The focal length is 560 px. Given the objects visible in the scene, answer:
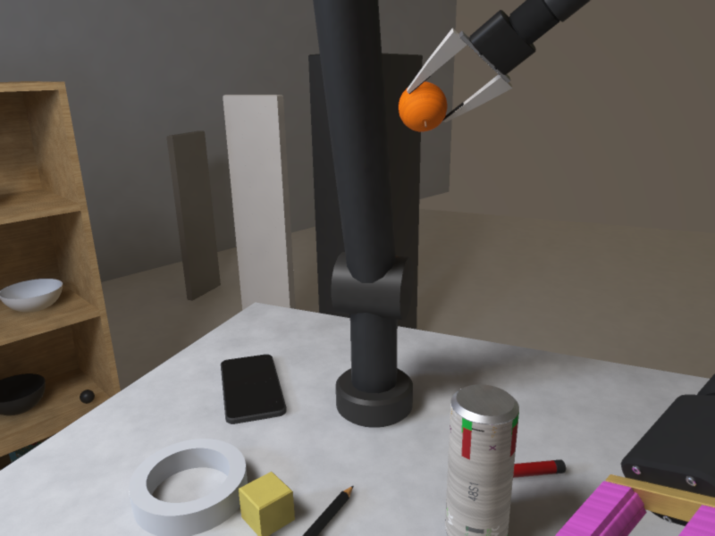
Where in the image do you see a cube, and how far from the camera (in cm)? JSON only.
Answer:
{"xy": [266, 504], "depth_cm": 47.8}

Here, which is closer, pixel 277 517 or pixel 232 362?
pixel 277 517

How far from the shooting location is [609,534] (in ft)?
1.009

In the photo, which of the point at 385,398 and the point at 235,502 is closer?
the point at 235,502

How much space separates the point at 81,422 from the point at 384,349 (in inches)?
14.24

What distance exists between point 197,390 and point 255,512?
0.869 ft

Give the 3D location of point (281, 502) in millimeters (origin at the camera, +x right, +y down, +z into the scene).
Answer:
(-66, 204, 488)

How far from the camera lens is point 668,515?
307 mm

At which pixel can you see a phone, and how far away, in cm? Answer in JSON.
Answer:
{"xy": [251, 389], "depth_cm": 69.7}

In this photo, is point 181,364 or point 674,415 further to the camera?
point 181,364

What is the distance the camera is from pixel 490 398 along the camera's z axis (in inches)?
17.50

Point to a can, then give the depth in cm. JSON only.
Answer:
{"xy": [481, 461], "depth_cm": 43.2}

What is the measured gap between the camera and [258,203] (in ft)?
6.674

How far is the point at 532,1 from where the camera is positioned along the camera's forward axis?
0.698 m

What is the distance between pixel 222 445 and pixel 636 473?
1.291 feet

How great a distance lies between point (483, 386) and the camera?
1.515ft

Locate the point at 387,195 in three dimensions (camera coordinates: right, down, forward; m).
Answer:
(0.029, -0.070, 0.541)

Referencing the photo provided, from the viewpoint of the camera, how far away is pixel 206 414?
0.664m

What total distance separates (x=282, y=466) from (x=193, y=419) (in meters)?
0.142

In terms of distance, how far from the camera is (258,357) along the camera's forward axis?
77.4cm
